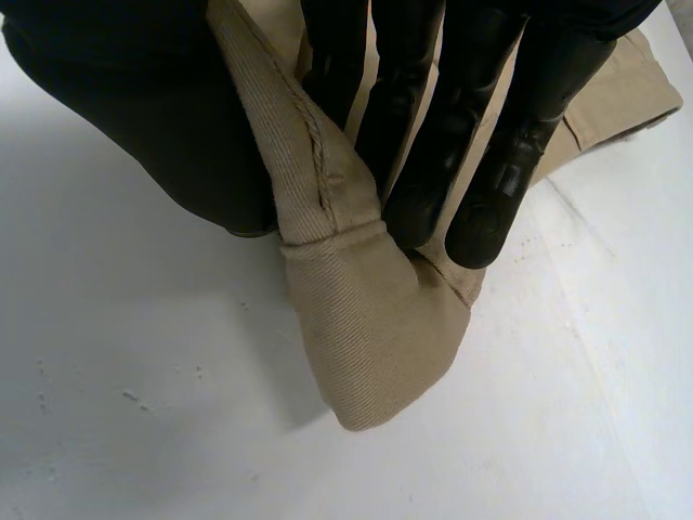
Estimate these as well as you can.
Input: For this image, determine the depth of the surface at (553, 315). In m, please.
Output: approximately 0.211 m
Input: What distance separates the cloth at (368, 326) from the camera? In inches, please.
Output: approximately 3.9 in
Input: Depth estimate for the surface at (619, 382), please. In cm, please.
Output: approximately 22.8 cm
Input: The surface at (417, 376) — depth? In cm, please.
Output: approximately 11.1 cm
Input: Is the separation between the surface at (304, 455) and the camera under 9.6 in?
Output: yes
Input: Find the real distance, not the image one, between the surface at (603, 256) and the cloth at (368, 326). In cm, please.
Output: approximately 22.2 cm
